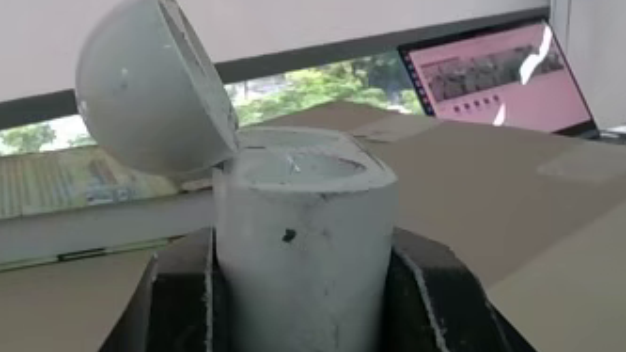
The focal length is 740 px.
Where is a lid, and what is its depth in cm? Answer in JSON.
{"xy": [155, 106], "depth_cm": 7.4}
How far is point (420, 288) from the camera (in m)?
0.076
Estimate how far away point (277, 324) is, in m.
0.079
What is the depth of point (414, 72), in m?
1.021
